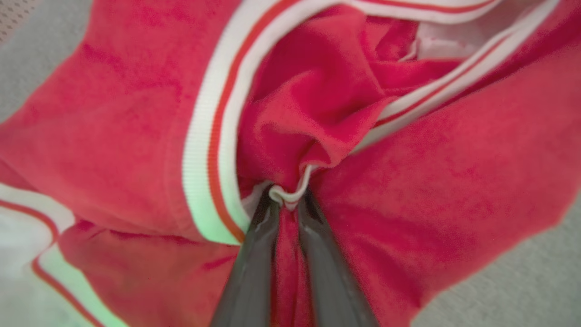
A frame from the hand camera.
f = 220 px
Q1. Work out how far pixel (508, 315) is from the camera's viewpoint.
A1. 9.8 centimetres

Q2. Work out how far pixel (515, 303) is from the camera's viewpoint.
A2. 9.7 centimetres

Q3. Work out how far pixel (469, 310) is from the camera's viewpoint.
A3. 9.9 centimetres

